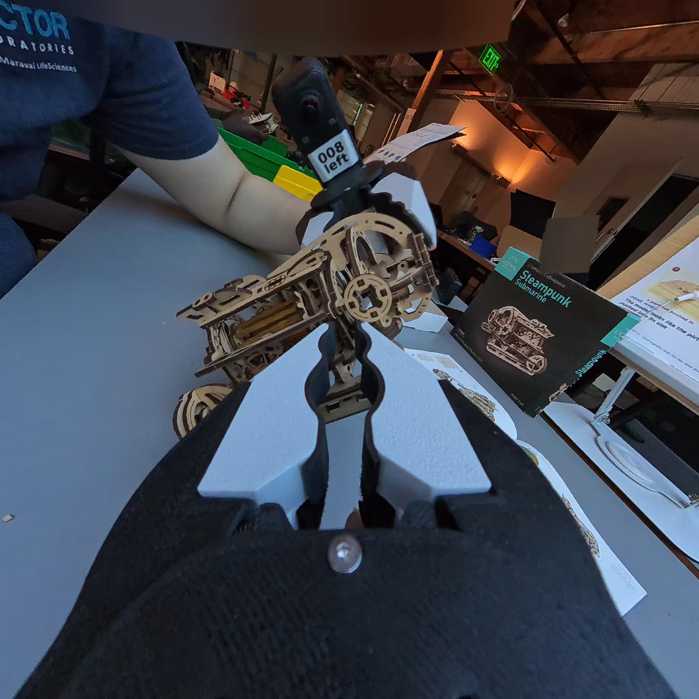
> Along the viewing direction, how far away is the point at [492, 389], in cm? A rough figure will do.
43
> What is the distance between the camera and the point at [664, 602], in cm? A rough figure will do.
24
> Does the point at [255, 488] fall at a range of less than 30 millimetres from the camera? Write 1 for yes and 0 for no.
0
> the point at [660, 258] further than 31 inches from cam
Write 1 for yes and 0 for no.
0
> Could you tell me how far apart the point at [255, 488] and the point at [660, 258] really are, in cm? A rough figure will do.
56
